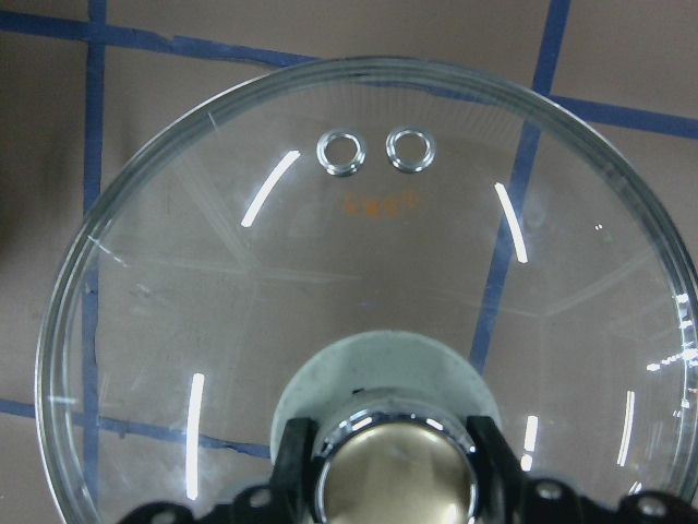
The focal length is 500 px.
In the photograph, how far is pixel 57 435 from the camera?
0.633ft

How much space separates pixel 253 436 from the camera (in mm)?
326

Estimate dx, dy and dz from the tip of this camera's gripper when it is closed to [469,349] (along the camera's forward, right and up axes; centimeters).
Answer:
(14.2, 5.7, 0.5)

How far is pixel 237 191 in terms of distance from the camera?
263 mm

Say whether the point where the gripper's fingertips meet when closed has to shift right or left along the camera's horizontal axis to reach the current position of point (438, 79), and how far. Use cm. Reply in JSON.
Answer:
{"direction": "right", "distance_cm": 2.2}

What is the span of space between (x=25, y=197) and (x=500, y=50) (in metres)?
0.277

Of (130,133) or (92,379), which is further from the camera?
(92,379)

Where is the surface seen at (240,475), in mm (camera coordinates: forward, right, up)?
(331, -76, -142)

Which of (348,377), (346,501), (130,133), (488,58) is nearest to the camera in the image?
(346,501)

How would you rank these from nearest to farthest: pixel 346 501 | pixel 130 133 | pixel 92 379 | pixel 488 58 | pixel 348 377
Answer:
pixel 346 501 → pixel 348 377 → pixel 488 58 → pixel 130 133 → pixel 92 379

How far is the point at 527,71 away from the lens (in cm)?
25.9

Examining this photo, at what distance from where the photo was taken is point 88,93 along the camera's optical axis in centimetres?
27.4

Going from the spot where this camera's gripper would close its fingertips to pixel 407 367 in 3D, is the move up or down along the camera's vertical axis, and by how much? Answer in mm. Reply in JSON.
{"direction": "up", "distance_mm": 27}

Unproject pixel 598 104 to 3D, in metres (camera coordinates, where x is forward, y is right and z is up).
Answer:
(0.262, 0.126, 0.080)

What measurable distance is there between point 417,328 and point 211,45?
193 mm

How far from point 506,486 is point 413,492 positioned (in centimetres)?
2.4

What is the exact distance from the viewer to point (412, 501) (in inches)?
4.99

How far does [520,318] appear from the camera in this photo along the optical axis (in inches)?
11.53

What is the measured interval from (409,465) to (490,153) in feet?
0.583

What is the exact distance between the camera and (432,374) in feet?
0.506

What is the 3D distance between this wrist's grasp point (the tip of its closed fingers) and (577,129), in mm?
138

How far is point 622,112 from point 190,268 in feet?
0.813

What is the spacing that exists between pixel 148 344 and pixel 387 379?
0.203 metres

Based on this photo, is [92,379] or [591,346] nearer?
[591,346]

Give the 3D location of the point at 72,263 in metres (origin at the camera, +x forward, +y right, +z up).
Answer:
(0.195, -0.110, -0.002)

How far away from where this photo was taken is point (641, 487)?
11.51 inches

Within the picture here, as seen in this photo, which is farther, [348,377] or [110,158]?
[110,158]
